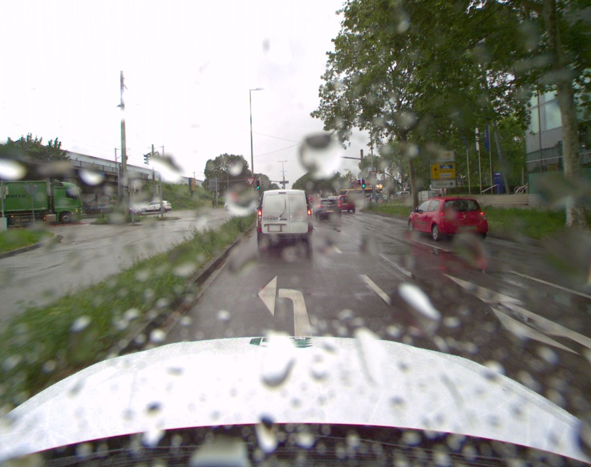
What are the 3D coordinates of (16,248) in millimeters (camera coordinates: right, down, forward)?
(-11099, 575, 14488)

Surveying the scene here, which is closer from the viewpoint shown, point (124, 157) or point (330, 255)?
point (330, 255)

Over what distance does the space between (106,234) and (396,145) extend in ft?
59.1

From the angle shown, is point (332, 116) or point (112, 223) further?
point (112, 223)

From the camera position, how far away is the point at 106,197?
61006 mm

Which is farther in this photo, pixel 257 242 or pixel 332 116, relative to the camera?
pixel 332 116

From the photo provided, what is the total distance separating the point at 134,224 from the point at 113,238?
9.97m

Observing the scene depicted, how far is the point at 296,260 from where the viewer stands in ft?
36.9

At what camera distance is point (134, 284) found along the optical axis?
5.09 meters

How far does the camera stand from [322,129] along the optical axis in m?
29.4

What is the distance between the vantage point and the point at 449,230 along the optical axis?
12.2 m

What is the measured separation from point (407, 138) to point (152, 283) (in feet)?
83.1

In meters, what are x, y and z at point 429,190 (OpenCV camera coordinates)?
(8.08, -2.68, 23.46)

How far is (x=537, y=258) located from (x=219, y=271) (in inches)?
282

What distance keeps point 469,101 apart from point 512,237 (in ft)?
25.1

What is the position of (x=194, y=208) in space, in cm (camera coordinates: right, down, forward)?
(-1994, -484, 7196)

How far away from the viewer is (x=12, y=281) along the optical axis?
847cm

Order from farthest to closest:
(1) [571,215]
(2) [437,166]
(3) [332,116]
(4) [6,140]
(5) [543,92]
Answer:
(4) [6,140]
(3) [332,116]
(2) [437,166]
(5) [543,92]
(1) [571,215]

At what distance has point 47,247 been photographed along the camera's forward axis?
15440 millimetres

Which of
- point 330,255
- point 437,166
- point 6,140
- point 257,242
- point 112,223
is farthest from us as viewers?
point 6,140

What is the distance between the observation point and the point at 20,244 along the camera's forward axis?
15.0 metres

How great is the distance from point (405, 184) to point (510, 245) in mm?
12850

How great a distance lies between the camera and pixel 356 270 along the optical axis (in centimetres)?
792
